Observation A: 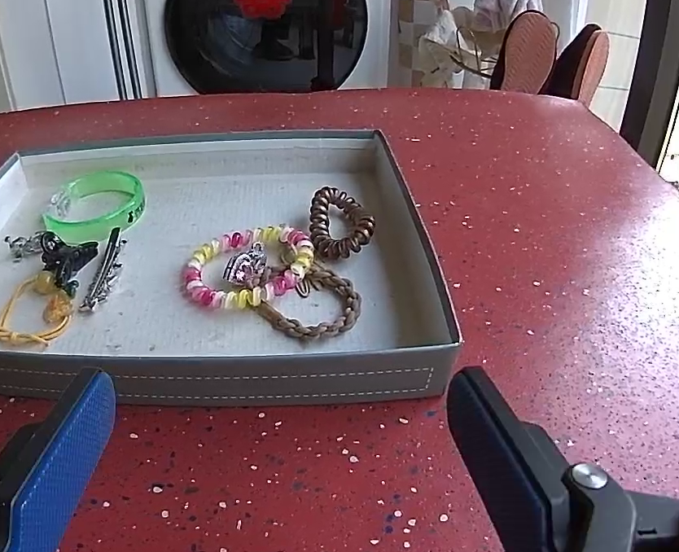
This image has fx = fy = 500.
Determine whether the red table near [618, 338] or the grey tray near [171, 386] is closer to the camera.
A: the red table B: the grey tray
B

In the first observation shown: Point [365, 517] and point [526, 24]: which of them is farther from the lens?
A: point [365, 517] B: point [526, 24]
B

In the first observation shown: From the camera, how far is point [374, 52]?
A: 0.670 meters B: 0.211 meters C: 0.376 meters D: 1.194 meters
D

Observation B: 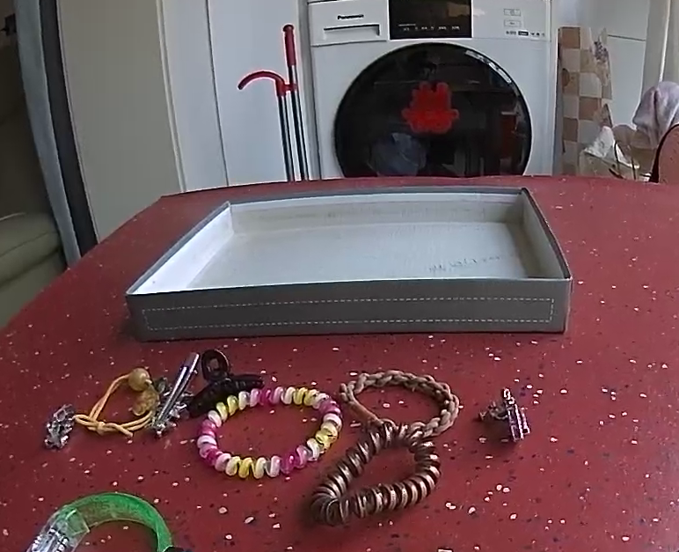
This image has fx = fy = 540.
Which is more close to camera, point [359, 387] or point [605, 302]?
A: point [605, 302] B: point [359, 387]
B

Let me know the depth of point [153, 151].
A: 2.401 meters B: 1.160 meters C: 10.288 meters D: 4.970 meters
B

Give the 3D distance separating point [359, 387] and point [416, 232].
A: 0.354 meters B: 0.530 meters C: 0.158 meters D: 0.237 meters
D

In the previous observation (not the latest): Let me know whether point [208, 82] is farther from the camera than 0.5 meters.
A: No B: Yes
B

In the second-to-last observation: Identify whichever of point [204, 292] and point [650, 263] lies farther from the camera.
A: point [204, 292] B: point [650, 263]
B

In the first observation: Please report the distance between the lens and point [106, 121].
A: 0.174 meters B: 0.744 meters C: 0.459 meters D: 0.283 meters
C

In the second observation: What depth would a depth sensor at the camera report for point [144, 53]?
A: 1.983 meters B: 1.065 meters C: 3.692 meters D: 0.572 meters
B

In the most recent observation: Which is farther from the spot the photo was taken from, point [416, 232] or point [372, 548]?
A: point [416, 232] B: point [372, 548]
A

